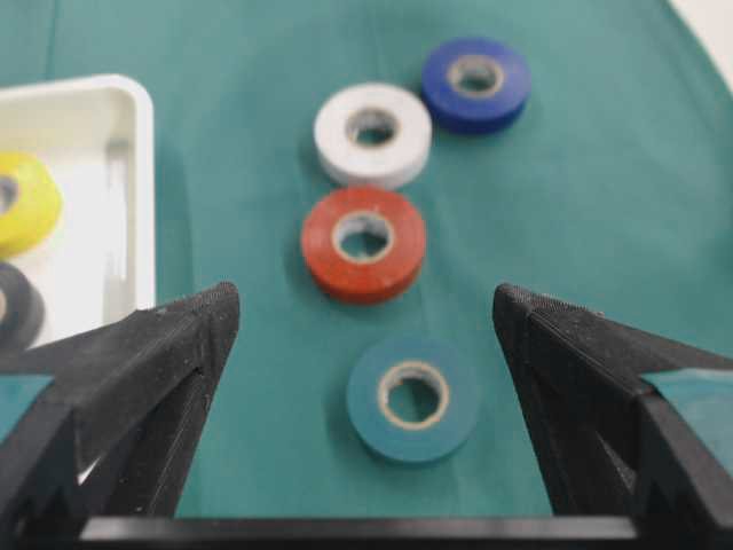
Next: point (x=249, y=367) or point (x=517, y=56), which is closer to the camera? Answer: point (x=249, y=367)
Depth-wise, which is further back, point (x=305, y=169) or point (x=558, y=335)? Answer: point (x=305, y=169)
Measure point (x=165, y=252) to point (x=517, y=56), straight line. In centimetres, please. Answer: ~27.2 centimeters
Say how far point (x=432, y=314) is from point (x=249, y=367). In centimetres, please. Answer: ~11.0 centimeters
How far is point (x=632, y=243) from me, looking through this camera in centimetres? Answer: ~44.8 centimeters
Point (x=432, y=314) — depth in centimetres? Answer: ~42.8 centimeters
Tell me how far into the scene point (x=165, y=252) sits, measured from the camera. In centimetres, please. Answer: ~45.1 centimeters
